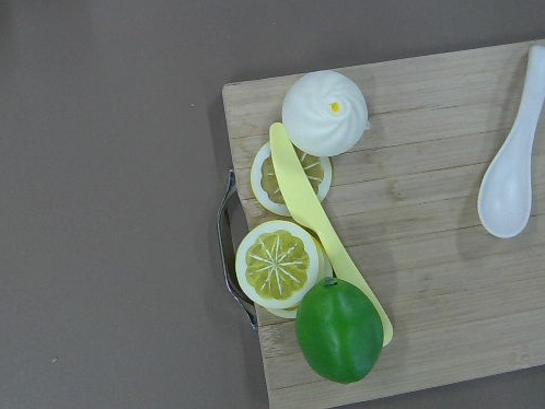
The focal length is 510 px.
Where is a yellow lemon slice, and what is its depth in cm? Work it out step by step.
Position in the image: (277, 258)
Edge pixels: (246, 294), (307, 233)
Size in the image = √((307 − 246)² + (294 − 233)²) = 86 px
Physical size ≈ 5.8 cm
Distance from the camera = focal length × physical size / size in the image = 510 × 5.8 / 86 = 34.4 cm
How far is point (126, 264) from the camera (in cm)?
36.6
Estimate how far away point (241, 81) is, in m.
0.38
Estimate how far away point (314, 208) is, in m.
0.35
